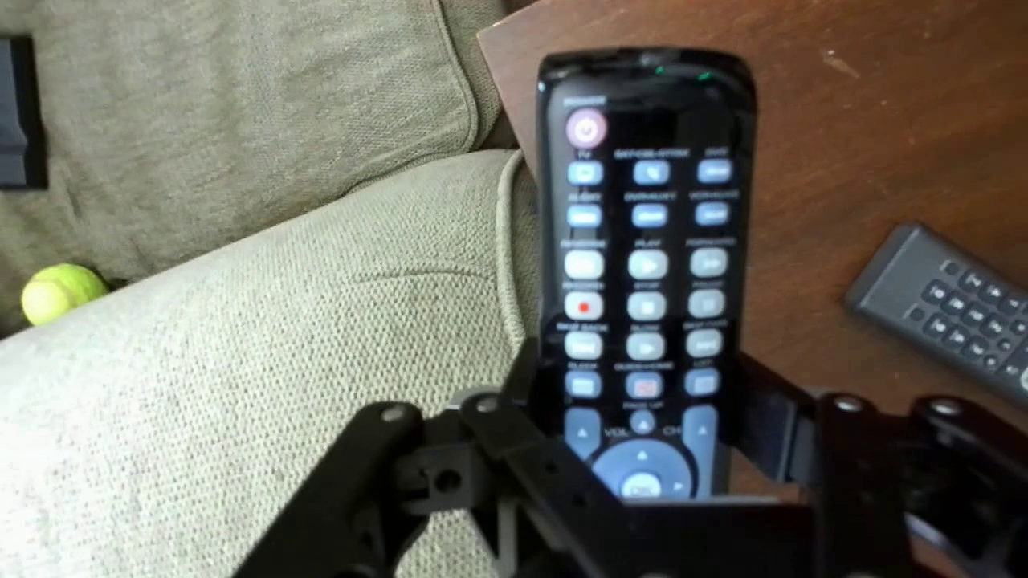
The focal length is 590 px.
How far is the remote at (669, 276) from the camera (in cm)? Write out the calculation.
True size ≈ 4.6 cm
Opposite edges: (542, 276), (743, 276)
Apparent size = 743 − 542 = 201 px
Distance = focal length × true size ÷ apparent size = 590 × 4.6 ÷ 201 = 13.5 cm
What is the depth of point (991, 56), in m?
0.286
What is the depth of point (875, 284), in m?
0.291
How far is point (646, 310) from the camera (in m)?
0.137
